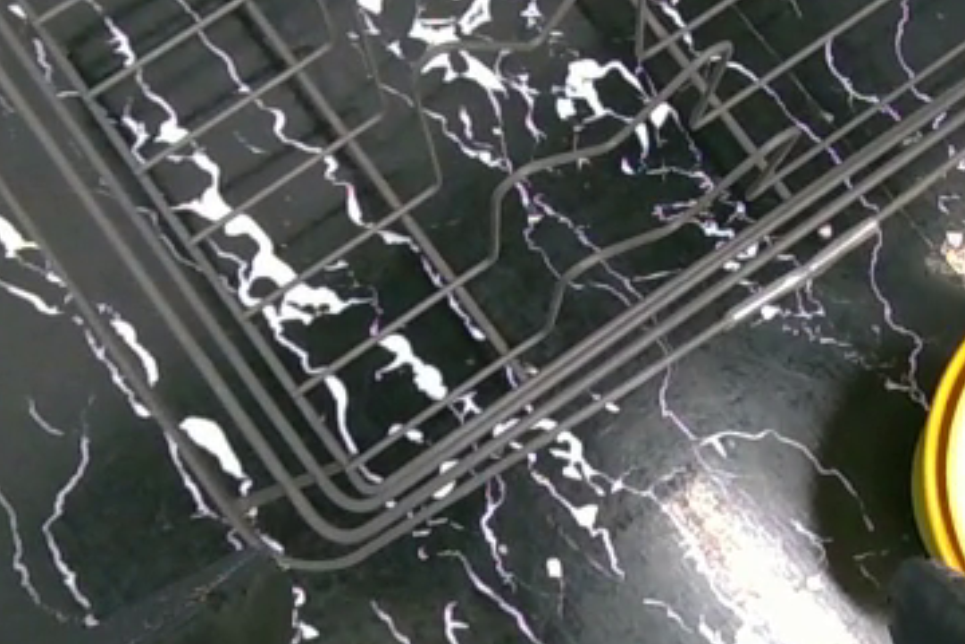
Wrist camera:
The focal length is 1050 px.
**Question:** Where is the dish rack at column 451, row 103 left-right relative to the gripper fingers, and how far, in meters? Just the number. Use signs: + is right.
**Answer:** -0.055

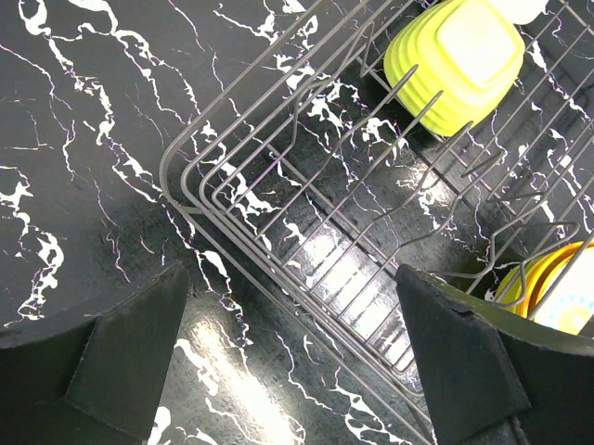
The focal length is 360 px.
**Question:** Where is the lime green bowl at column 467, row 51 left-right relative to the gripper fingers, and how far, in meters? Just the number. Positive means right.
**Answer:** 0.126

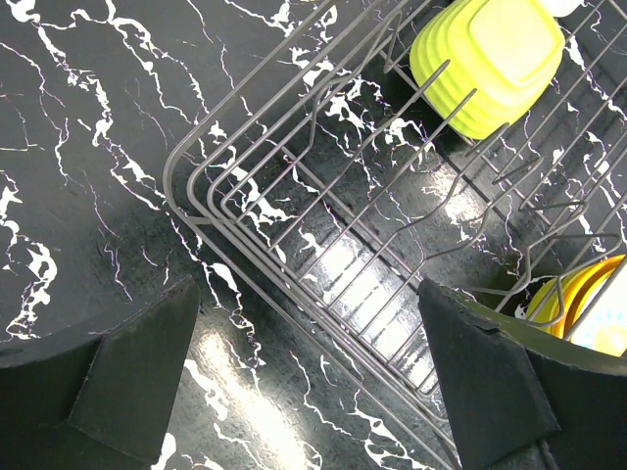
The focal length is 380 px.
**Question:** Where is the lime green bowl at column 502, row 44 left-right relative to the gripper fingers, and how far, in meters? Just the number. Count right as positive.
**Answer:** 0.127

